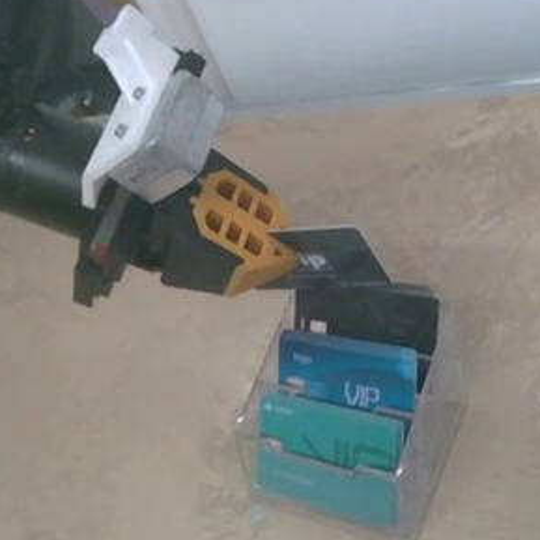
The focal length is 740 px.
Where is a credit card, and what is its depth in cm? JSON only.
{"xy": [357, 374], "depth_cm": 40.6}
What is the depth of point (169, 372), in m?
0.538
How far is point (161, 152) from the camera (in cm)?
28.0
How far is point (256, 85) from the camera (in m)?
0.865
